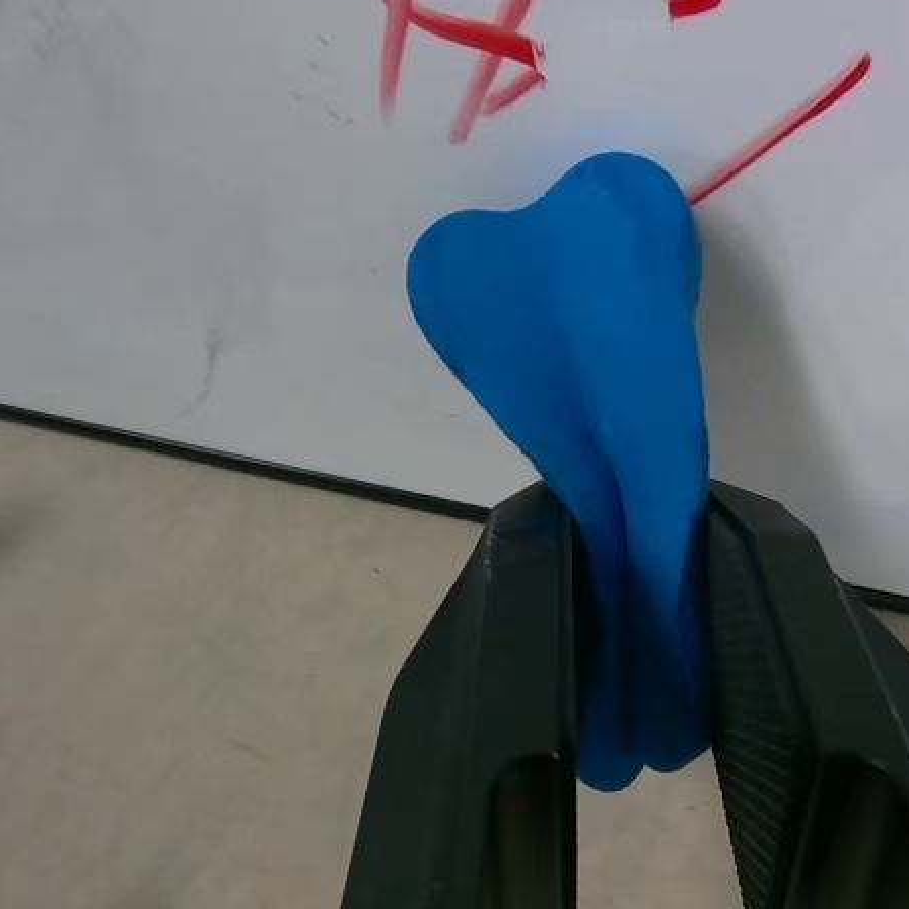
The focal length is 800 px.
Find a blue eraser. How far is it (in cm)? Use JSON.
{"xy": [554, 305], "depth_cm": 9.2}
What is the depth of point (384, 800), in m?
0.058
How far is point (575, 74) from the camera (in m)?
0.100
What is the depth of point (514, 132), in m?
0.106
